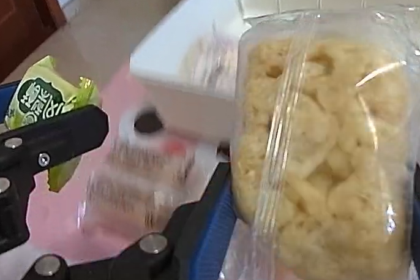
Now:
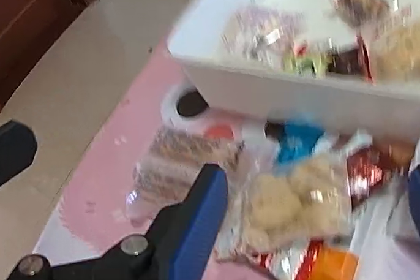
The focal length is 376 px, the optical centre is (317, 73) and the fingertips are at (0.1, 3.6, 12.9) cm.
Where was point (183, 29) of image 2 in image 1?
[146, 47]
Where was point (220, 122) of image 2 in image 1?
[174, 140]
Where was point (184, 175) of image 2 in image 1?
[135, 188]
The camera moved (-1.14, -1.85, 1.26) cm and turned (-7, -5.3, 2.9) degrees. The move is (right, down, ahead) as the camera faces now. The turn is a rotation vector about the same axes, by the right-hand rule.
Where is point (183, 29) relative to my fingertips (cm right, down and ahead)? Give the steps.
In image 1: (146, 47)
Lens distortion: significant, but it mostly cancels in the depth
Without the rotation = (146, 47) rotated by (7, 5.3, -2.9) degrees = (182, 10)
Parallax in y = 10 − 29 = -19 px
Pixels from centre = 10 − 73 = -63 px
Depth = (focal length × move down − pixels from centre × move ahead) ÷ parallax = (376 × (-1.85) − (-63) × 1.26) ÷ (-19) = (-695.6 − (-79.38)) ÷ (-19) = -616.22 ÷ (-19) = 32.4 cm
Right of the camera ≈ -12.2 cm
Down from the camera ≈ -3.9 cm
Offset = (right, down, depth) − fingertips = (-12.2, -3.9, 32.4) − (0.1, 3.6, 12.9) = (-12.3, -7.5, 19.5) cm
Would the fingertips close on that exact spot? no
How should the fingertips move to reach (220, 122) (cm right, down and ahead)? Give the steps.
In image 1: (174, 140)
Lens distortion: too large to triangulate
Depth by eye ≈ 35.8 cm
Right of the camera ≈ -9.5 cm
Down from the camera ≈ 4.9 cm
Offset = (right, down, depth) − fingertips = (-9.5, 4.9, 35.8) − (0.1, 3.6, 12.9) = (-9.6, 1.3, 22.9) cm
Would the fingertips close on that exact spot? no
